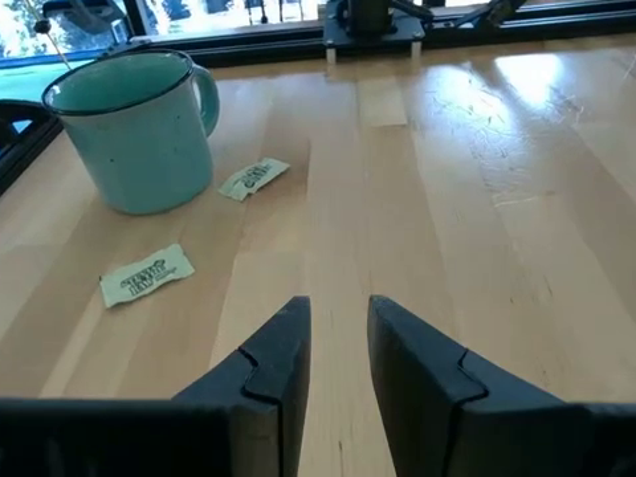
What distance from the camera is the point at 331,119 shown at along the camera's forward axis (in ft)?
1.437

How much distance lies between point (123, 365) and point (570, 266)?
271 millimetres

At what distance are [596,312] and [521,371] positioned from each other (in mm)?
63

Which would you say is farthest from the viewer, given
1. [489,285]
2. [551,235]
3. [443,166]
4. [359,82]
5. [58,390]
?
[359,82]

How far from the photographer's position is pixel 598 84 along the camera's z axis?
0.446m

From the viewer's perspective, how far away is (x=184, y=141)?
323 millimetres

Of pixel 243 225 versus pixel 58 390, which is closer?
pixel 58 390

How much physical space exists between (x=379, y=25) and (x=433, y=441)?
0.565 m

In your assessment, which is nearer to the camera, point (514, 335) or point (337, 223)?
point (514, 335)

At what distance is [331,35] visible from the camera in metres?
0.552

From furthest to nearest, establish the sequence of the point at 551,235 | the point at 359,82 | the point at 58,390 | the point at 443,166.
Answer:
1. the point at 359,82
2. the point at 443,166
3. the point at 551,235
4. the point at 58,390

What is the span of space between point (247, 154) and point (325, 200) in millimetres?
107

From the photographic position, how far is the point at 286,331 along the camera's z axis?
8.2 centimetres

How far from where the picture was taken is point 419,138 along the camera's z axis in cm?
39.6

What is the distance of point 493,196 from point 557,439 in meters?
0.310

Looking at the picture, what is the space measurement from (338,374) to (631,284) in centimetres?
18.0

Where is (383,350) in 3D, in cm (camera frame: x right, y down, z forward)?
(1.4, 2.5, 9.5)

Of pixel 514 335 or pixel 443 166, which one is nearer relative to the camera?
pixel 514 335

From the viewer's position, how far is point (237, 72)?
562 millimetres

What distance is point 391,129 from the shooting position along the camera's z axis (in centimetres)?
41.3

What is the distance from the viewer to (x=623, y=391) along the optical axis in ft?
0.673

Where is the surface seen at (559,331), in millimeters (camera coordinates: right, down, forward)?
(129, 50, 233)

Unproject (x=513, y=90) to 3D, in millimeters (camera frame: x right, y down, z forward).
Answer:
(201, -152, 449)
